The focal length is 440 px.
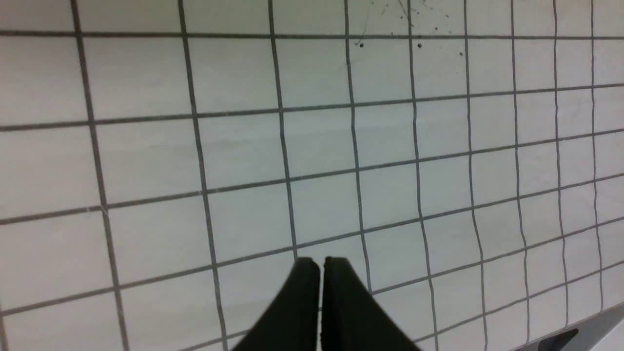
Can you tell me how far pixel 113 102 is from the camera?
0.212m

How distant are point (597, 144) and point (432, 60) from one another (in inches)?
7.84

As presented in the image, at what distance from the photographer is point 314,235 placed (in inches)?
10.54

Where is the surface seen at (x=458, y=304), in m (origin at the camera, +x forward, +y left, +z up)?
(0.327, -0.107, -0.091)

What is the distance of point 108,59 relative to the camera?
8.23 inches

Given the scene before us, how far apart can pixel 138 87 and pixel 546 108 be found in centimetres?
30.7

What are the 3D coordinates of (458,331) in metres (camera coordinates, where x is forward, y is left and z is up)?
(0.329, -0.107, -0.112)

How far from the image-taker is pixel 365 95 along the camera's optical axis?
0.909 ft

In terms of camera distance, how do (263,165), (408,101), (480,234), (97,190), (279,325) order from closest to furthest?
(279,325) < (97,190) < (263,165) < (408,101) < (480,234)

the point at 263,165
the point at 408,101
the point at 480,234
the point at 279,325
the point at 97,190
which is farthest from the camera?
the point at 480,234

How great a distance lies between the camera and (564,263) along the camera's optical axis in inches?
14.97

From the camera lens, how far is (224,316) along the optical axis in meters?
0.246

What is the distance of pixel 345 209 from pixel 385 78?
88mm

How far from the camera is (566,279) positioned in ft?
1.257

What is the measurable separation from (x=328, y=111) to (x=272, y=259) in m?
0.094

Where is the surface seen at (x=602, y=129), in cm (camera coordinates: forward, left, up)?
(39.3, -25.7, 4.6)

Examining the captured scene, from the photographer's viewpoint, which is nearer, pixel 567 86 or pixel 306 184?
pixel 306 184

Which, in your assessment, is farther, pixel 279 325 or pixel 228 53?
pixel 228 53

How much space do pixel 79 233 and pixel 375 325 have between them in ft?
0.584

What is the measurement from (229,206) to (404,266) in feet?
0.431

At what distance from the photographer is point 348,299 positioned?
0.090m

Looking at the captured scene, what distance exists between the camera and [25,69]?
195 millimetres

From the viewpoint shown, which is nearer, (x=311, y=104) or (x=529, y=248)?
(x=311, y=104)
